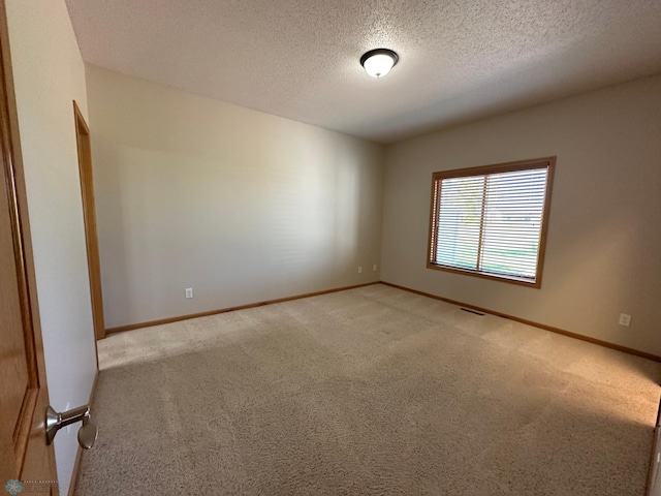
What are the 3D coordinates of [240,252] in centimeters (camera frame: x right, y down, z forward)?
(-119, 6, 361)

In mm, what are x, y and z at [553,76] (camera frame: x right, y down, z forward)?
(2074, -1593, 2553)

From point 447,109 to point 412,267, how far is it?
7.99 ft

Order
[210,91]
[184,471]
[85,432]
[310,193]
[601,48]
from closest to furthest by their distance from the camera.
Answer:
1. [85,432]
2. [184,471]
3. [601,48]
4. [210,91]
5. [310,193]

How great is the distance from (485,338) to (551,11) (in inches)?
110

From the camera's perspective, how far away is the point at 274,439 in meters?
1.60

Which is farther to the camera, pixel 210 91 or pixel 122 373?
pixel 210 91

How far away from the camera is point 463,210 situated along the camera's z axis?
3.98 metres

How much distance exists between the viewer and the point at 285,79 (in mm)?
2711

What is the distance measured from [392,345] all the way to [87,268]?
104 inches

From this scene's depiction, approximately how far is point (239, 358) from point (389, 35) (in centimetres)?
291

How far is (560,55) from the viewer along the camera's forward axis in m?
2.22

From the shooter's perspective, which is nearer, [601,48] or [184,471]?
[184,471]

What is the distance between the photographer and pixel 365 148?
15.7ft

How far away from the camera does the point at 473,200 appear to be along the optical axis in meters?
3.86

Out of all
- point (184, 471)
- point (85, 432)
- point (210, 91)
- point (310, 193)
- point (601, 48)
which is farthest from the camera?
point (310, 193)

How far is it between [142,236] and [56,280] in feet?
6.04

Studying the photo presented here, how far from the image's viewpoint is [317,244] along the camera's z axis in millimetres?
4367

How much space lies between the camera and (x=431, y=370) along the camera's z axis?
7.68 feet

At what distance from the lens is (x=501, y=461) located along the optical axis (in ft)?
4.89

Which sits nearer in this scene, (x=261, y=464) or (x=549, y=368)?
(x=261, y=464)

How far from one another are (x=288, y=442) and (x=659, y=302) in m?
3.48

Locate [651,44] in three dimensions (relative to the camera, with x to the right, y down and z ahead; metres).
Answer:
(2.42, -1.53, 2.06)
